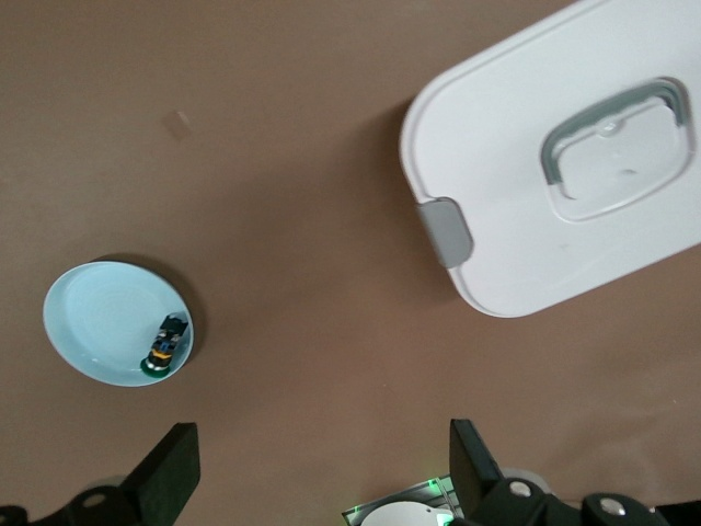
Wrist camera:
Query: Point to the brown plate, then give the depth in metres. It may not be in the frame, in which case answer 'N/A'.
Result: N/A
Query: Find the light blue plate. Give the pixel, then the depth in metres. It may not be in the frame, in which case answer 'N/A'.
Result: 99,311, 0.552 m
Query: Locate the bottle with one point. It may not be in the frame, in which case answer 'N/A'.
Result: N/A
